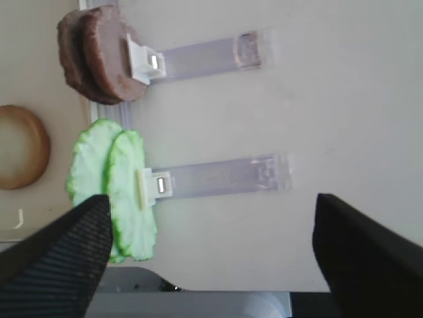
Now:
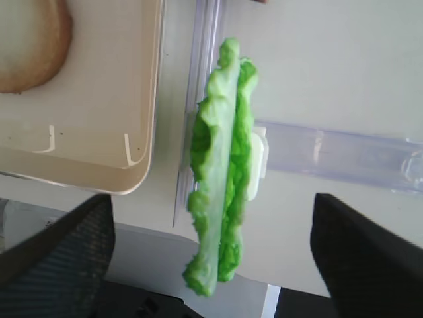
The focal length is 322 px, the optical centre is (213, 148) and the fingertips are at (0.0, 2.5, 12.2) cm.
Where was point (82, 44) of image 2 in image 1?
[56, 151]
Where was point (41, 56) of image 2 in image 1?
[32, 162]
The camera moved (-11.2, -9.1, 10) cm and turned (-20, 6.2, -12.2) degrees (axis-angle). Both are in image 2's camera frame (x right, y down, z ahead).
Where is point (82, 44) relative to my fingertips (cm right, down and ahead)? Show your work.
In image 1: (56, 151)
Lens distortion: small
Without the rotation = (56, 151) rotated by (20, -6.2, 12.2) degrees = (11, -13)
Parallax in x = 11 − 82 = -71 px
Pixels from centre = 11 − 213 = -202 px
Depth = (focal length × move right − pixels from centre × move ahead) ÷ parallax = (322 × (-11.2) − (-202) × 10) ÷ (-71) = (-3606.4 − (-2020)) ÷ (-71) = -1586.4 ÷ (-71) = 22.3 cm
Right of the camera = (x − centre x) × depth ÷ focal length = (82 − 213) × 22.3 ÷ 322 = -9.1 cm
Down from the camera = (y − centre y) × depth ÷ focal length = (44 − 148) × 22.3 ÷ 322 = -7.2 cm
Offset = (right, down, depth) − fingertips = (-9.1, -7.2, 22.3) − (0.0, 2.5, 12.2) = (-9.1, -9.7, 10.1) cm
Between the fingers? no
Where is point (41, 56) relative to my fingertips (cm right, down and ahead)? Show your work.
In image 1: (32, 162)
Lens distortion: small
Without the rotation = (32, 162) rotated by (20, -6.2, 12.2) degrees = (-18, -6)
Parallax in y = -6 − 56 = -62 px
Pixels from centre = -6 − 148 = -154 px
Depth = (focal length × move down − pixels from centre × move ahead) ÷ parallax = (322 × (-9.1) − (-154) × 10) ÷ (-62) = (-2930.2 − (-1540)) ÷ (-62) = -1390.2 ÷ (-62) = 22.4 cm
Right of the camera ≈ -11.8 cm
Down from the camera ≈ -6.3 cm
Offset = (right, down, depth) − fingertips = (-11.8, -6.3, 22.4) − (0.0, 2.5, 12.2) = (-11.8, -8.8, 10.2) cm
Between the fingers? no
